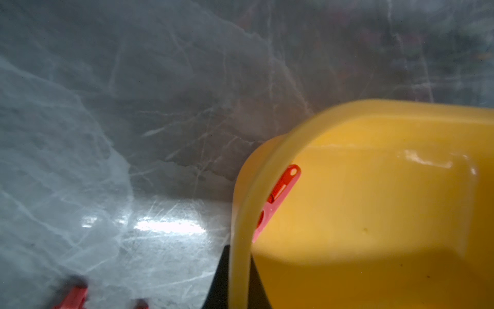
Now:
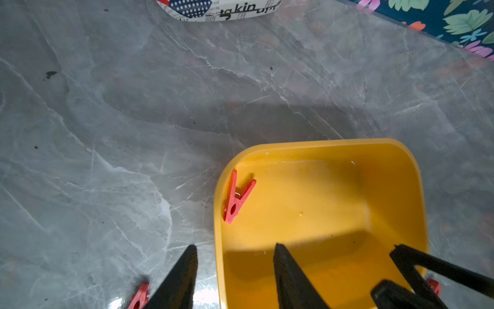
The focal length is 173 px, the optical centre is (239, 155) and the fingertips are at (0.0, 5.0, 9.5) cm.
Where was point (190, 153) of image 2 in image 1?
[182, 63]
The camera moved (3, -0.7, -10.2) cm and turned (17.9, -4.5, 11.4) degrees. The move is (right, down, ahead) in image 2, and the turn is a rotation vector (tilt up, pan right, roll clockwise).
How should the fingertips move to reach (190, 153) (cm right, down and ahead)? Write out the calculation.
Same point in image 1: (182, 63)
Lens distortion: small, but non-square pixels can throw off triangulation
Depth by eye: about 20.2 cm
Right of the camera = (x - centre x) * depth / focal length = (190 - 239) * 20.2 / 173 = -5.7 cm
Down from the camera = (y - centre y) * depth / focal length = (153 - 155) * 20.2 / 173 = -0.2 cm
From the fingertips = (right, down, depth) - fingertips = (-5.7, -0.2, 20.2) - (0.0, 5.0, 9.5) = (-5.7, -5.2, 10.7) cm
If I closed now, would that point be between the fingertips? no
